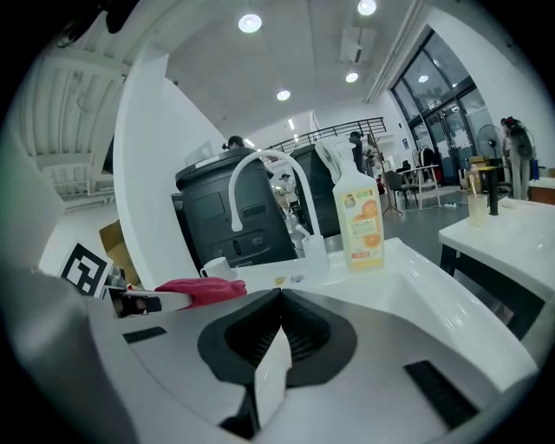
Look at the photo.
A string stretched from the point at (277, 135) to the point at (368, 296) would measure 656.0 cm.
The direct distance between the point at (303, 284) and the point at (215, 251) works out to 54.0 cm.
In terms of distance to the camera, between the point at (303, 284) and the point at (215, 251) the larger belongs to the point at (215, 251).
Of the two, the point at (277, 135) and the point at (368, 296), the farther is the point at (277, 135).
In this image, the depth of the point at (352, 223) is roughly 26.8 cm.
